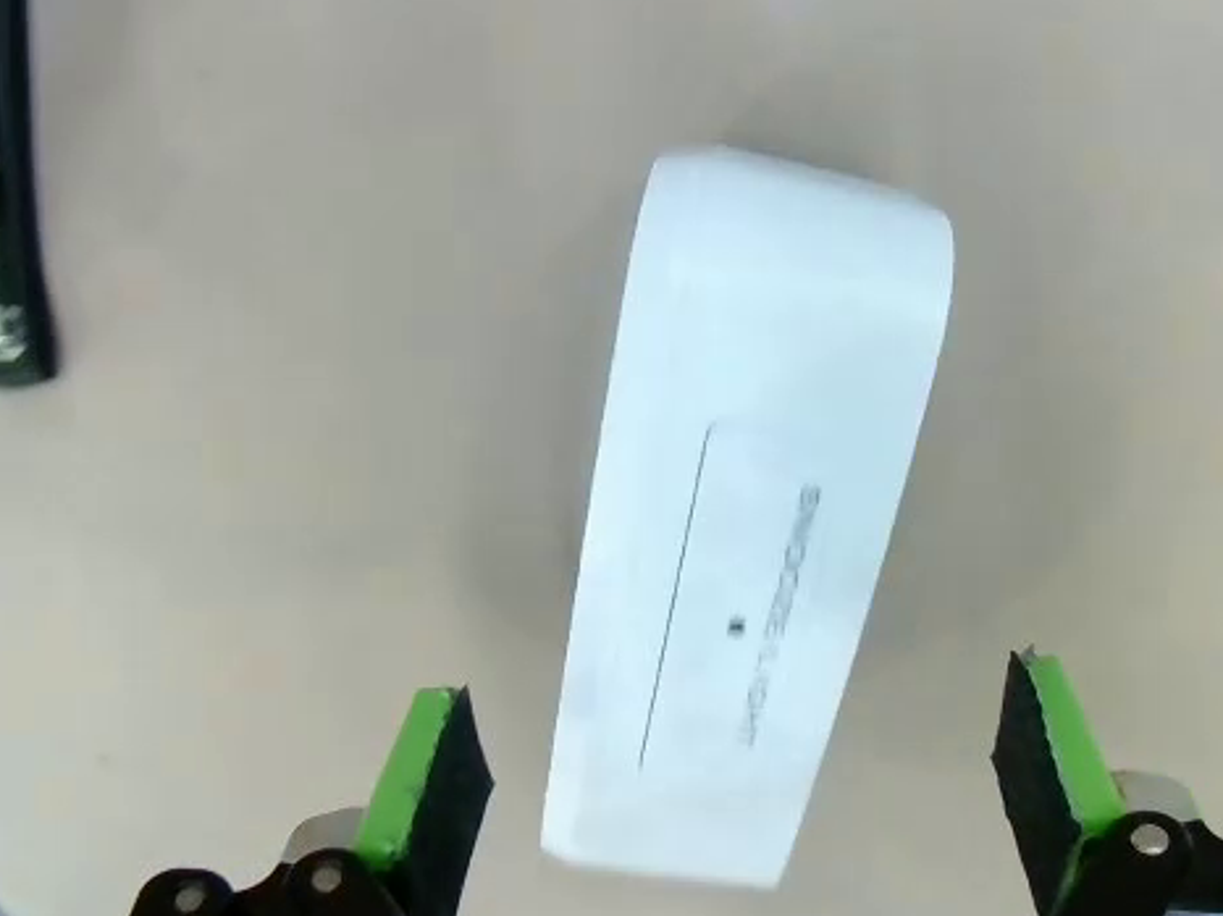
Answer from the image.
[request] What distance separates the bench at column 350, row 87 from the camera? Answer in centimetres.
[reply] 19.9 centimetres
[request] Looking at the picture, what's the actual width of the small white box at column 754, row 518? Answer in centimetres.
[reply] 4.6 centimetres
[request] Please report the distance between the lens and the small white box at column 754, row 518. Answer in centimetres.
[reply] 14.2 centimetres
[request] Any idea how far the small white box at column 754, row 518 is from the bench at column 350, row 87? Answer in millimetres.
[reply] 140 millimetres
